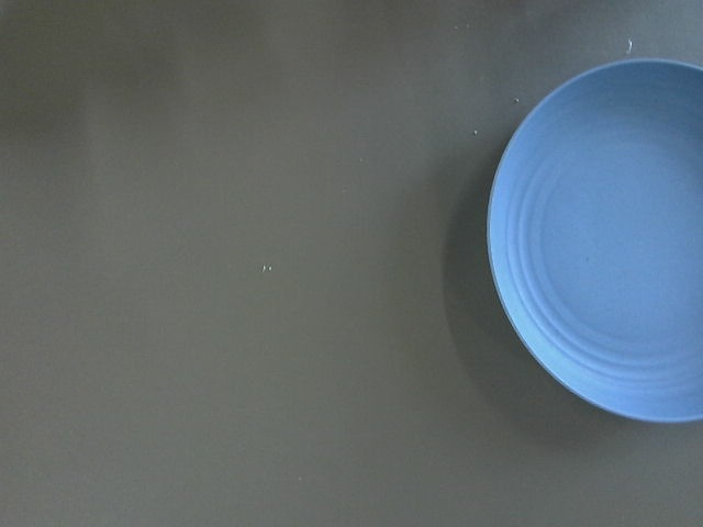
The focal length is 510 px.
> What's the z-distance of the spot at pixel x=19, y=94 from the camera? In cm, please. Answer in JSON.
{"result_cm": 33}
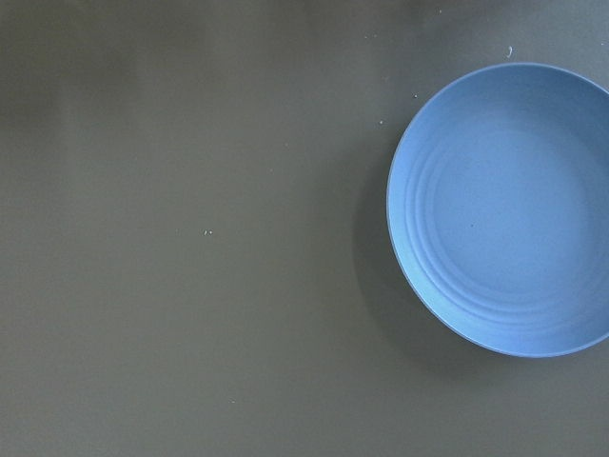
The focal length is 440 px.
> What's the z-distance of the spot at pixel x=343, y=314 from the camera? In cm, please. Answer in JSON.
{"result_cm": 35}
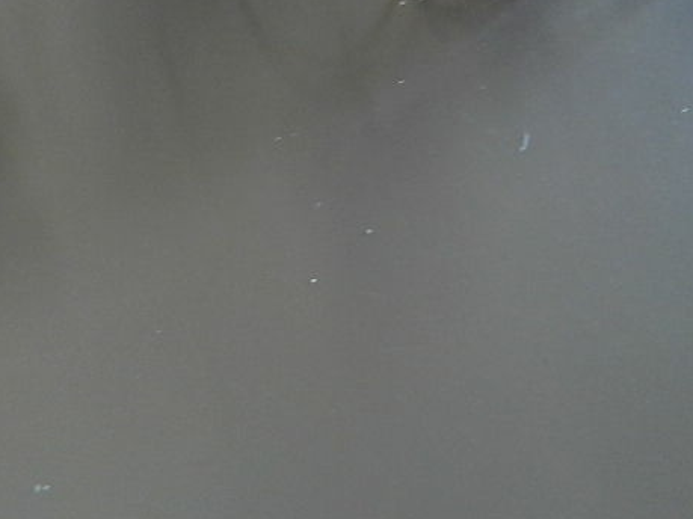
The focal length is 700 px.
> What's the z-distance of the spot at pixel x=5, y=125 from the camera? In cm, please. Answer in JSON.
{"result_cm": 35}
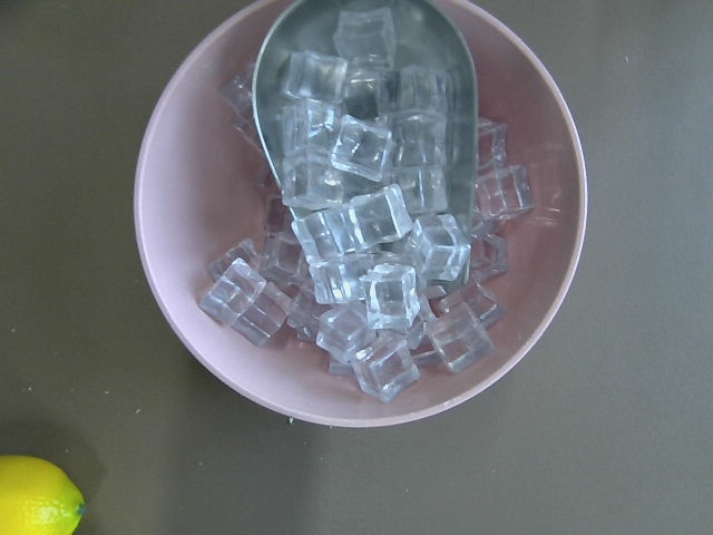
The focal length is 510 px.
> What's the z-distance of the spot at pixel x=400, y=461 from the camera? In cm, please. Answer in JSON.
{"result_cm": 33}
